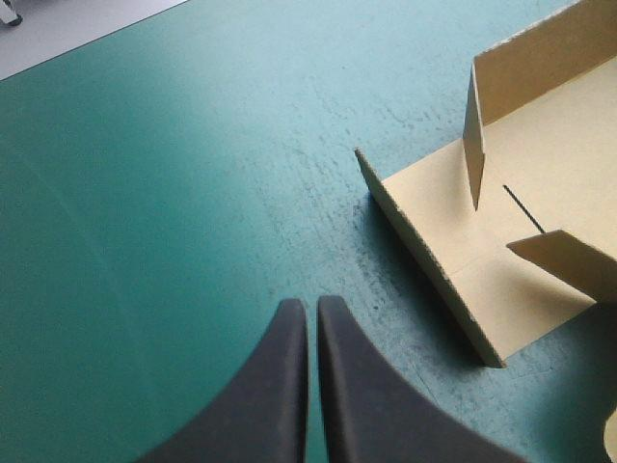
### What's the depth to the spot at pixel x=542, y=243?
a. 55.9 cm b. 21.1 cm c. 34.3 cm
c.

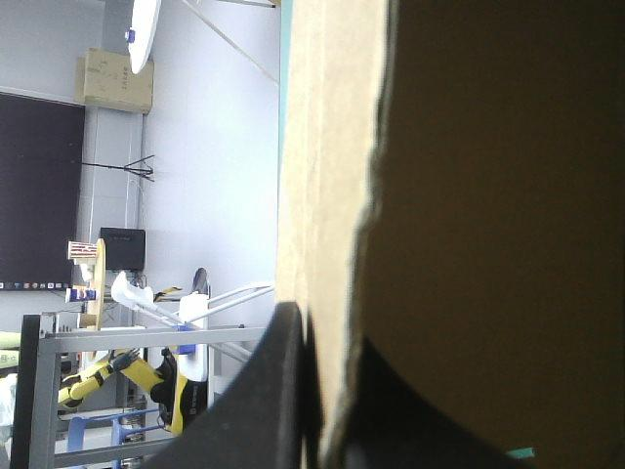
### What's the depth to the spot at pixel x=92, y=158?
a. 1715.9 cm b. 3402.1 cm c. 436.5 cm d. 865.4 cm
c.

